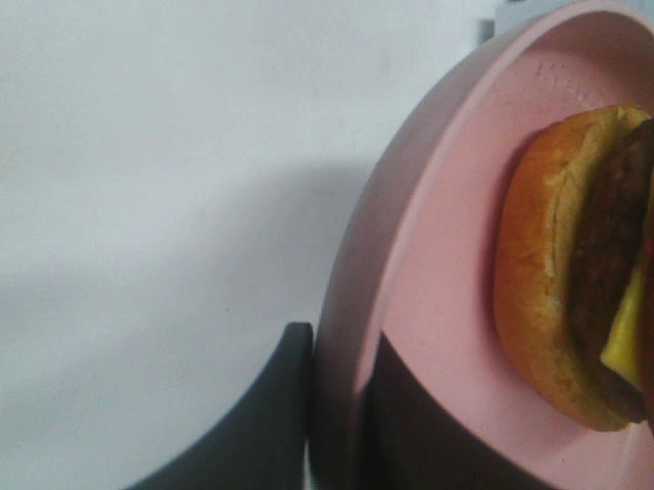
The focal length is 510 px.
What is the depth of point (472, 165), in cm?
14.7
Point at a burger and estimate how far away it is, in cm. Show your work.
Position in the image: (552, 276)
Endpoints: (566, 414), (579, 114)
Apparent span = √((579 − 566)² + (414 − 114)²) = 300 px
Actual span ≈ 8.5 cm
Depth = focal length × actual span ÷ apparent span = 510 × 8.5 ÷ 300 = 14.4 cm
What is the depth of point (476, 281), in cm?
15.1
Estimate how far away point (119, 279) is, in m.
0.25
